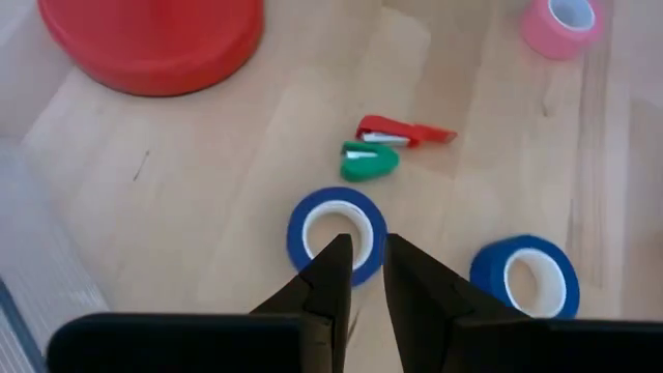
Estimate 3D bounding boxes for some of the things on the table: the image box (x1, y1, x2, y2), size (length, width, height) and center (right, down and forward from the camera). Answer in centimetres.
- green plastic clip: [341, 142, 399, 182]; [3.8, 2.4, 1.6]; [2.6, -1.6, 23.9] cm
- red plastic clip: [356, 115, 457, 148]; [7.3, 1.8, 1.7]; [5.5, -3.6, 24.9] cm

